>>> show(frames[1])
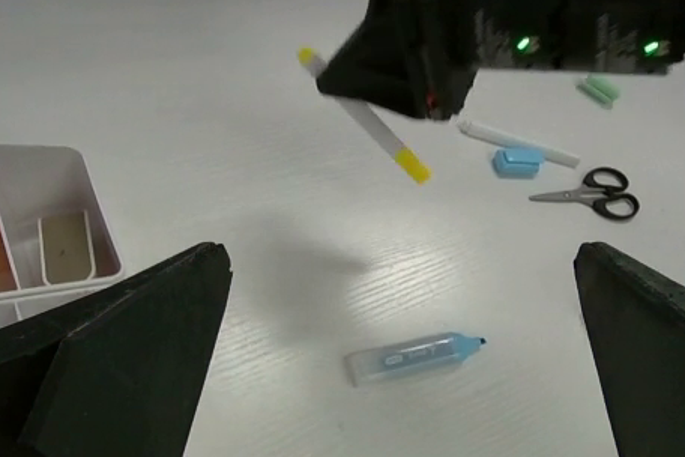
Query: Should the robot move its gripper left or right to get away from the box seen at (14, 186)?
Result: Right.
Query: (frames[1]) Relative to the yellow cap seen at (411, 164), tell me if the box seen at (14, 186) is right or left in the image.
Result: Left.
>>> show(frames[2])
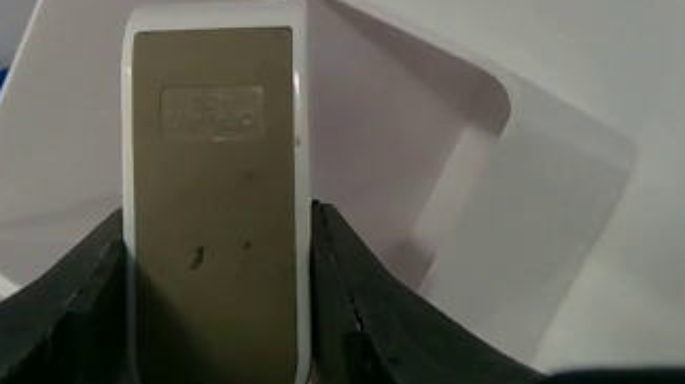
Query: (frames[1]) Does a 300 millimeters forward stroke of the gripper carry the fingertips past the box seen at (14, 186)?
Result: Yes.
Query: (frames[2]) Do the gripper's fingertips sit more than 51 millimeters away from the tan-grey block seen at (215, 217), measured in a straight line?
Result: No.
